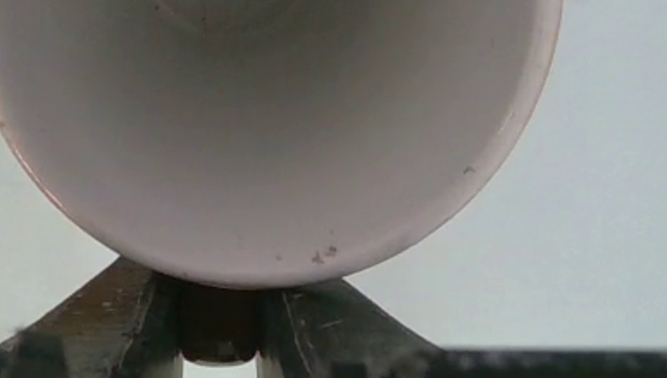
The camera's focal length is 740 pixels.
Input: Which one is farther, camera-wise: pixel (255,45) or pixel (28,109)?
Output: Pixel (255,45) is further away.
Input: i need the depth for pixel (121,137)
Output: The depth is 9.5 centimetres.
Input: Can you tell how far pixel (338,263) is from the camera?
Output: About 9.0 centimetres from the camera.
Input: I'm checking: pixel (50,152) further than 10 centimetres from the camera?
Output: no
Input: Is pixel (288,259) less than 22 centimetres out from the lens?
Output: yes
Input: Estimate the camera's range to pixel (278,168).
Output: Maybe 10.0 centimetres.
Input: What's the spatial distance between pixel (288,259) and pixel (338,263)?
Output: Around 0.6 centimetres, point to point.
